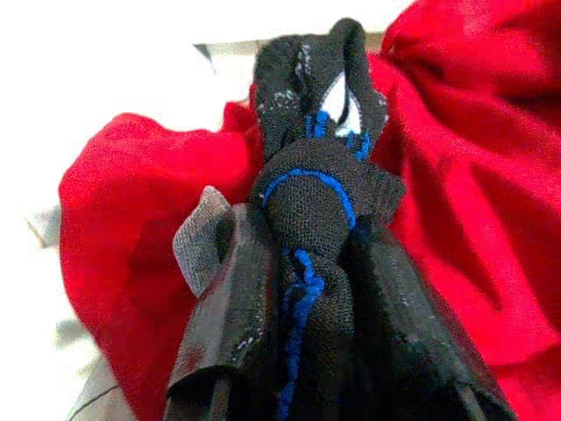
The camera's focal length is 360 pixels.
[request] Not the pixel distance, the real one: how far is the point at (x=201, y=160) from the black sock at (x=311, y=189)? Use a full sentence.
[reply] The Euclidean distance from the point at (x=201, y=160) to the black sock at (x=311, y=189) measures 6.7 cm.
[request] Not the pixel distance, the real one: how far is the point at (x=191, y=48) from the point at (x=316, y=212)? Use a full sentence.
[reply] The Euclidean distance from the point at (x=191, y=48) to the point at (x=316, y=212) measures 32.8 cm.
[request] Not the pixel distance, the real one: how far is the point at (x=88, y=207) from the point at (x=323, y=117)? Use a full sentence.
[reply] The Euclidean distance from the point at (x=88, y=207) to the point at (x=323, y=117) measures 9.6 cm.
